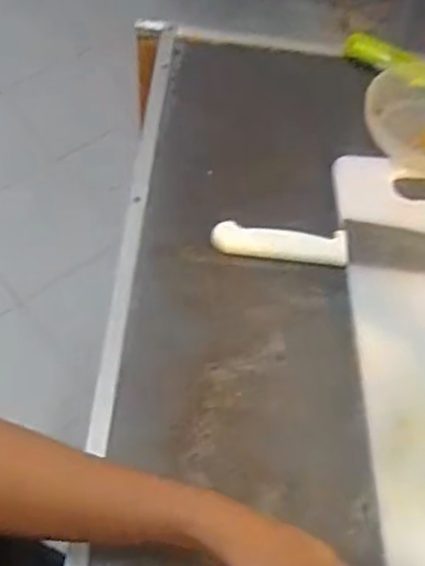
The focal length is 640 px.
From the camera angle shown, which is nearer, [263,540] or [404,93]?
[263,540]

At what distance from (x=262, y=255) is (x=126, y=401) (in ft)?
0.594

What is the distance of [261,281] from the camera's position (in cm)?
58.4

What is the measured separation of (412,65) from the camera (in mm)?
697

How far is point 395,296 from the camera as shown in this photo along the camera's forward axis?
1.882 ft

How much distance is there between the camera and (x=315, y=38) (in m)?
0.759

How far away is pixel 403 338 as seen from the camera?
0.552 metres

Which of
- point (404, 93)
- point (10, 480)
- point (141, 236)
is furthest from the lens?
point (404, 93)

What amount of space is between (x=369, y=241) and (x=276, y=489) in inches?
9.65

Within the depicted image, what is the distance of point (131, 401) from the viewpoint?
0.532 m

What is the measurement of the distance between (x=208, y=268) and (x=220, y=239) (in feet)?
0.096

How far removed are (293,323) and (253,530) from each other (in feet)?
0.763

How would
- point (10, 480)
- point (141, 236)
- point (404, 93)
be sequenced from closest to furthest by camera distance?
point (10, 480) → point (141, 236) → point (404, 93)

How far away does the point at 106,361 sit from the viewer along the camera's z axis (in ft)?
1.794

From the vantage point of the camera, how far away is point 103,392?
1.755 ft

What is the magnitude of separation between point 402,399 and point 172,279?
0.742 ft

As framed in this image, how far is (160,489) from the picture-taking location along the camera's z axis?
35.5cm

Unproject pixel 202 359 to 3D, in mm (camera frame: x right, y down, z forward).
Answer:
(-8, 63, 544)

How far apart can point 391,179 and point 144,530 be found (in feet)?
1.429

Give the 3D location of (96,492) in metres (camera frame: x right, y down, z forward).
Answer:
(-0.062, 0.113, 0.354)

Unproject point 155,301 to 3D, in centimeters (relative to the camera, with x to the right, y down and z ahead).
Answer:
(-5.1, 1.6, 57.7)

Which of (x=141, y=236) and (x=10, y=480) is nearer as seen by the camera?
(x=10, y=480)
